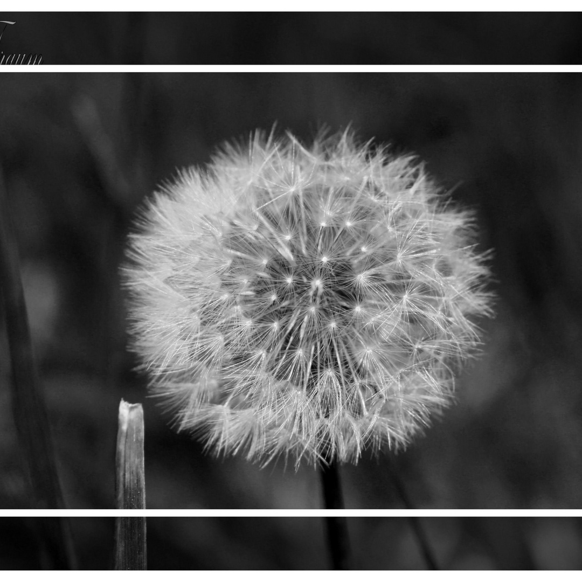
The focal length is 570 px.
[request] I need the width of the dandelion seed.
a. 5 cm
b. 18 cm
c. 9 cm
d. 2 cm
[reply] a
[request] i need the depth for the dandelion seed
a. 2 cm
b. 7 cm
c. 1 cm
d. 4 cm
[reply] b
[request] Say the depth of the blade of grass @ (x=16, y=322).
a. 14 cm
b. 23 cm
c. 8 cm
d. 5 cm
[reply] c
